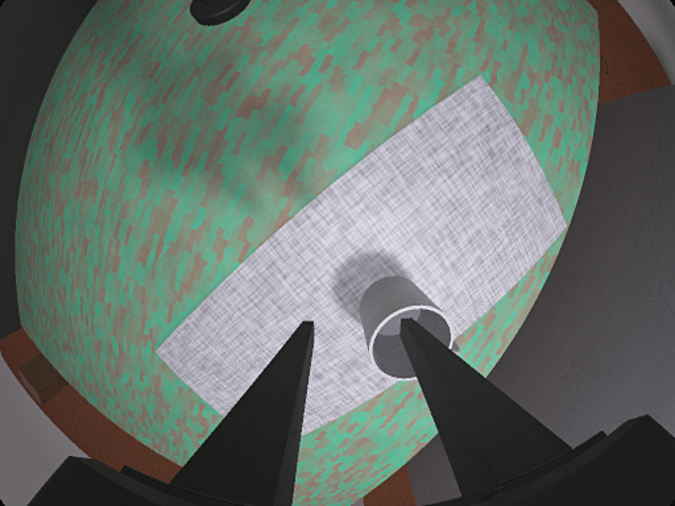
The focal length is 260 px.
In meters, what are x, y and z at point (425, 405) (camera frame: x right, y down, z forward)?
(0.138, 0.240, 0.345)

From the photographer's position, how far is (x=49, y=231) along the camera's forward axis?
0.923 feet

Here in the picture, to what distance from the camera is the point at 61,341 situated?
12.86 inches

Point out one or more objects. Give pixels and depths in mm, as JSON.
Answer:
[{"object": "mug", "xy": [388, 341], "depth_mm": 296}]

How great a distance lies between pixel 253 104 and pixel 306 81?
6.9 cm

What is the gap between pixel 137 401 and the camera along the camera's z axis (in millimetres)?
347

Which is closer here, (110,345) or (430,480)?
(110,345)

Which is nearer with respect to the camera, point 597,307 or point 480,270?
point 480,270

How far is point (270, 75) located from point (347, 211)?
194mm

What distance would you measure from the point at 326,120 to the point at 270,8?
20.2cm

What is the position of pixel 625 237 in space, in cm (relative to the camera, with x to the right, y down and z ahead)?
(70.8, -3.7, 35.2)

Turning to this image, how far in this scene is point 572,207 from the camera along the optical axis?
0.952 feet

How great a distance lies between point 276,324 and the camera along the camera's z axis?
31.1 centimetres

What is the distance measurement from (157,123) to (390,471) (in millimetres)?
712

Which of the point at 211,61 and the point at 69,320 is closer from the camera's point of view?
the point at 211,61

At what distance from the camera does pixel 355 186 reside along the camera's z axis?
282 mm

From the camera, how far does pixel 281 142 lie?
27.4cm

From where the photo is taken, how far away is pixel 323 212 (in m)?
0.287
